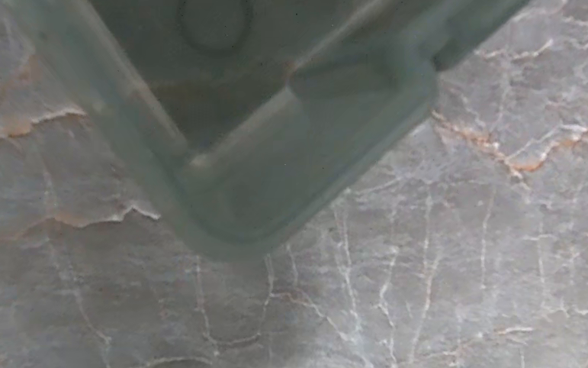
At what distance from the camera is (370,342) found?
12.6 cm

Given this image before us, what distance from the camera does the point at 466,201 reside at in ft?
0.42

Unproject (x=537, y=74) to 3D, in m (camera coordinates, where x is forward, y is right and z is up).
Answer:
(0.131, 0.058, 0.024)

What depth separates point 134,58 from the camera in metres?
0.10

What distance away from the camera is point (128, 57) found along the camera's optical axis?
10.0 centimetres

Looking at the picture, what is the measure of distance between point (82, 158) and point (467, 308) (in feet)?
0.32

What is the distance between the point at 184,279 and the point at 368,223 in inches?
1.76

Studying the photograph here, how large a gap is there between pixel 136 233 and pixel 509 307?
9.6cm

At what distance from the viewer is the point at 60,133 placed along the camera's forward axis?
100 millimetres

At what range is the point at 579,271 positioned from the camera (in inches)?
5.59

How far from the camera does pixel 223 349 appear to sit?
115mm

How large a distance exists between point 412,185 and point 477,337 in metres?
0.04

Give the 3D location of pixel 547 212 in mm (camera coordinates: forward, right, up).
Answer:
(137, 64, -7)

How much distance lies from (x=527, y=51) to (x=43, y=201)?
0.12 m

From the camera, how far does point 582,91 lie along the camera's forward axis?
0.14 metres

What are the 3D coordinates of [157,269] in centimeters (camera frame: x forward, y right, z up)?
(10.8, -3.0, -1.7)

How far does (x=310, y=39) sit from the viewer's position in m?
0.11
